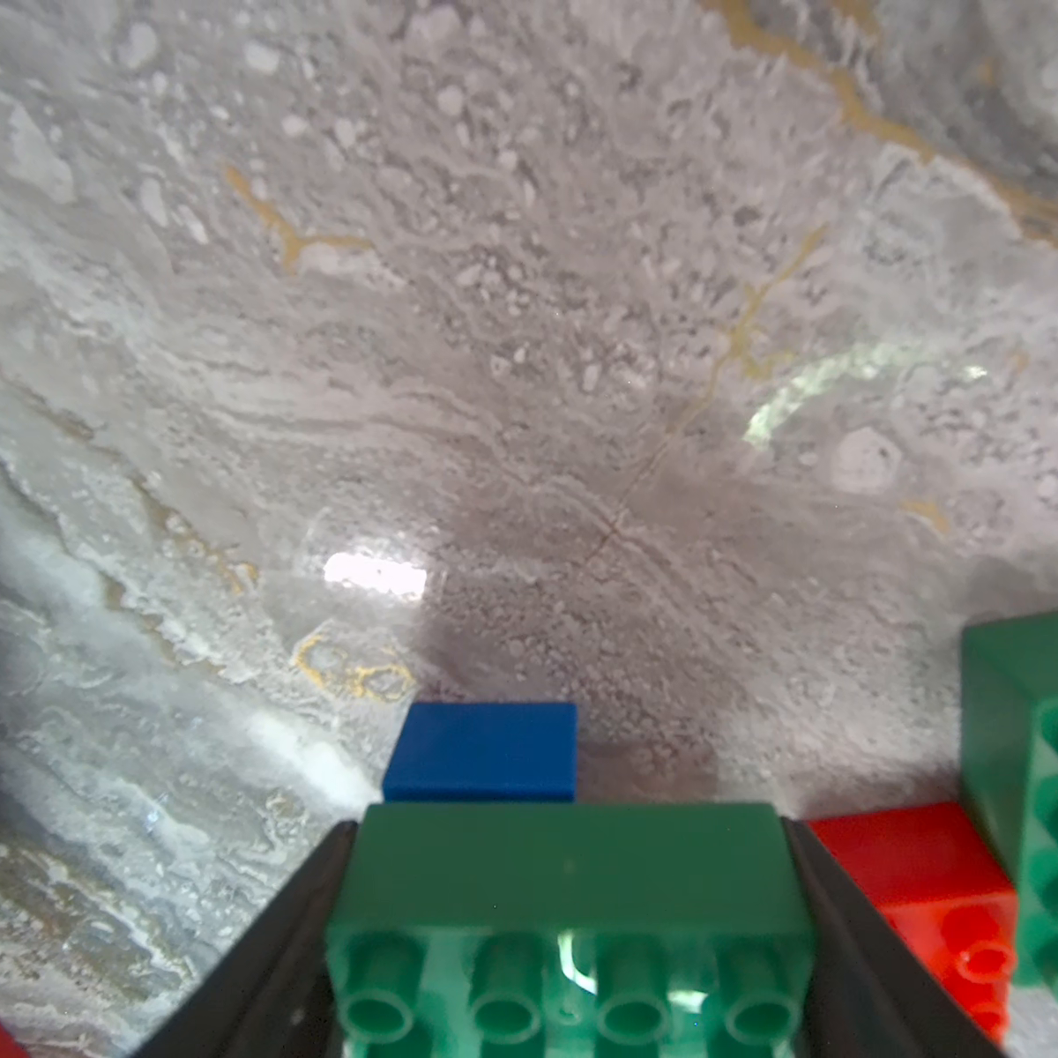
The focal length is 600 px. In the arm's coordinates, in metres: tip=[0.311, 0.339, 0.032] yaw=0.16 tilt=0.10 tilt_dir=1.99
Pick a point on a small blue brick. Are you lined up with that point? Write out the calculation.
Small blue brick: at (479, 751)
Going straight down, the gripper lands at: (566, 857)
Gap right in the image ≈ -0.016 m
Gap up in the image ≈ 0.010 m
Image right, in the arm's axes = (cos(yaw), sin(yaw)) = (cos(0.16), sin(0.16)) = (0.987, 0.159)
Image up, in the arm's axes = (-sin(yaw), cos(yaw)) = (-0.159, 0.987)
Move = gap right × image right + gap up × image up = -0.016 × (0.987, 0.159) + 0.010 × (-0.159, 0.987) = (-0.017, 0.007) m
New position = tip + move = (0.311, 0.339) + (-0.017, 0.007) = (0.294, 0.346) m
Distance to move = √((-0.017)² + 0.007²) = 0.018 m
Lined up (within 0.02 m)? 0.018 < 0.02, so yes
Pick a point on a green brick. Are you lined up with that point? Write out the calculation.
Green brick: at (565, 903)
Going straight down, the gripper lands at: (566, 857)
Gap right in the image ≈ 0.000 m
Gap up in the image ≈ 0.010 m (measured parallel to the ground, though from here the point appears below the landing spot)
Image right, in the arm's axes = (cos(yaw), sin(yaw)) = (cos(0.16), sin(0.16)) = (0.987, 0.159)
Image up, in the arm's axes = (-sin(yaw), cos(yaw)) = (-0.159, 0.987)
Move = gap right × image right + gap up × image up = 0.000 × (0.987, 0.159) + 0.010 × (-0.159, 0.987) = (-0.002, 0.010) m
New position = tip + move = (0.311, 0.339) + (-0.002, 0.010) = (0.309, 0.349) m
Distance to move = √((-0.002)² + 0.010²) = 0.010 m
Lined up (within 0.02 m)? 0.010 < 0.02, so yes
